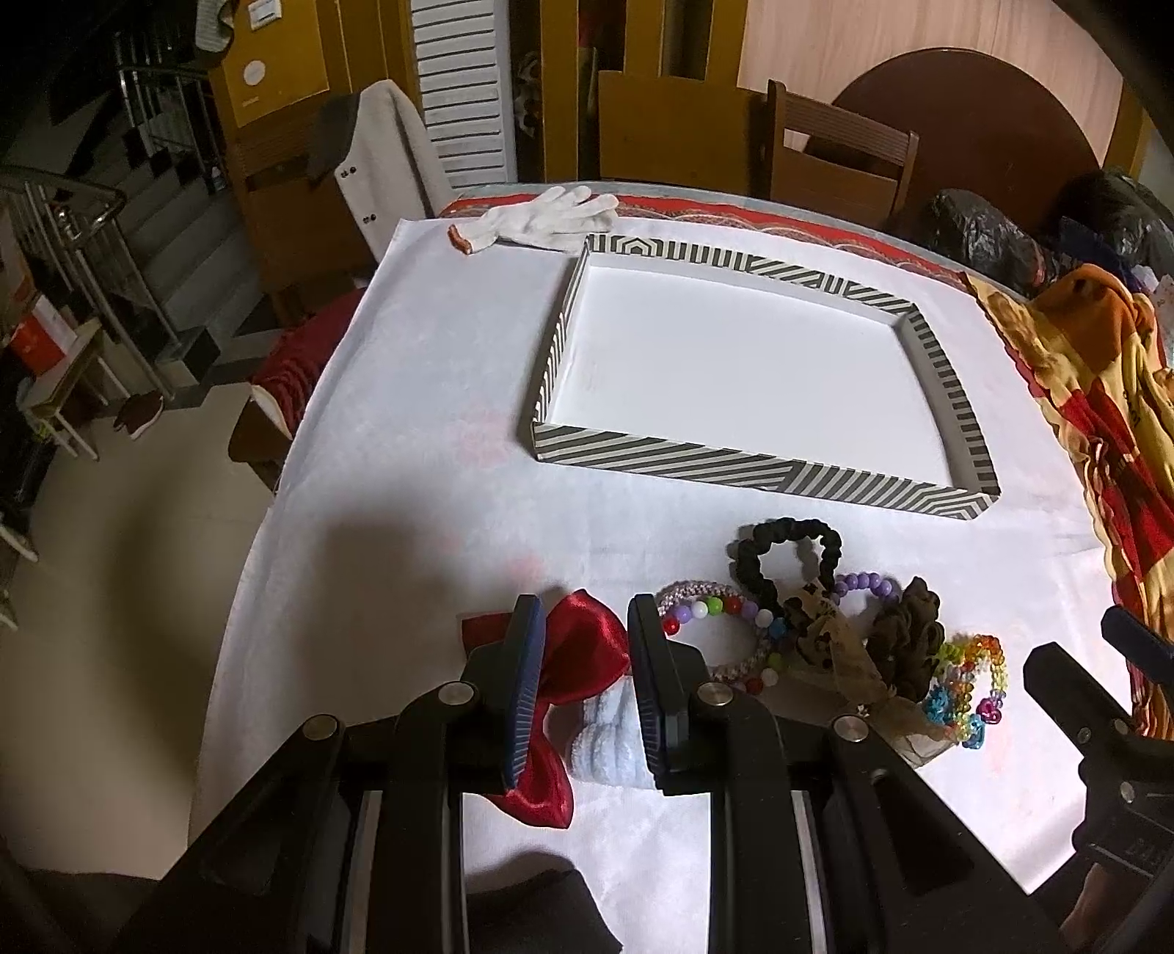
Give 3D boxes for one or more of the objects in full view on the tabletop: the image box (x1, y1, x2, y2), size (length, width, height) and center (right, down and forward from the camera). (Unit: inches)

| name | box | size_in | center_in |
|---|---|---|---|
| striped box lid | [531, 234, 1001, 520] | [13.9, 7.8, 1.2] | [6.1, -2.7, 11.6] |

